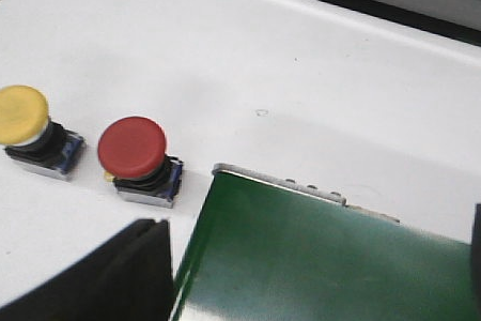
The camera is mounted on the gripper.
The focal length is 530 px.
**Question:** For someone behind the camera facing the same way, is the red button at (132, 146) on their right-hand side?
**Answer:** no

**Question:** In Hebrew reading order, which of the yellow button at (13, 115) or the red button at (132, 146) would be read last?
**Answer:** the yellow button

